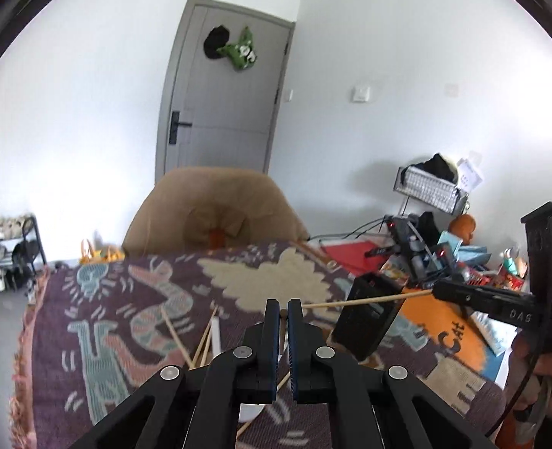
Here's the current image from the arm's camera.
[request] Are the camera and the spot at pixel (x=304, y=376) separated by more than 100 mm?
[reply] No.
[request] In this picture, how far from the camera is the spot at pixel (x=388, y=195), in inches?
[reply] Approximately 37.6 in.
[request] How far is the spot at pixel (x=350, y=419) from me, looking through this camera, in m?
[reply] Approximately 0.043 m.
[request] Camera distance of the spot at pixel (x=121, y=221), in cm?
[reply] Approximately 143.4 cm.
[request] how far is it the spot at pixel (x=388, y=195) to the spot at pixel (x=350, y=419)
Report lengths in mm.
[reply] Approximately 1046 mm.
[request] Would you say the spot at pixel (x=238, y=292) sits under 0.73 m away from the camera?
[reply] Yes.
